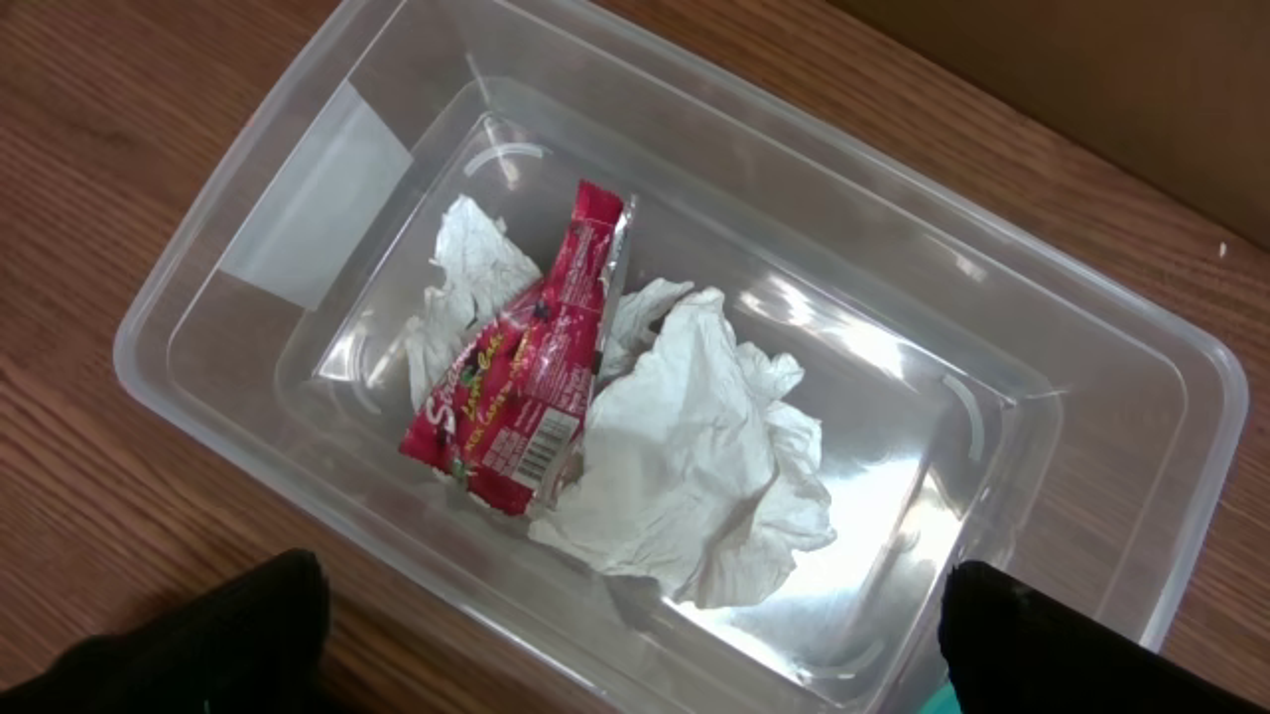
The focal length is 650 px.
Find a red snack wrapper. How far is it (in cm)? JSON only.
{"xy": [497, 427], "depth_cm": 26.4}
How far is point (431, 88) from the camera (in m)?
0.270
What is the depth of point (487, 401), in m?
0.266
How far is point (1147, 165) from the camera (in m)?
0.308
